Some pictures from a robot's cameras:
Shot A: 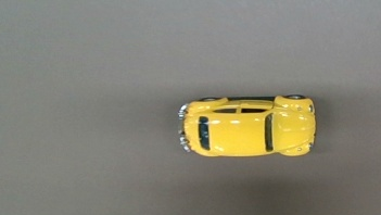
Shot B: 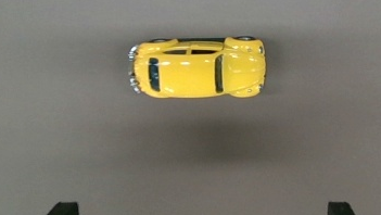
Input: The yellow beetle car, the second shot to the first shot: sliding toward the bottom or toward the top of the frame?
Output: Toward the bottom
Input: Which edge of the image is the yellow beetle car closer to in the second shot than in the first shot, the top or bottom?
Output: Top
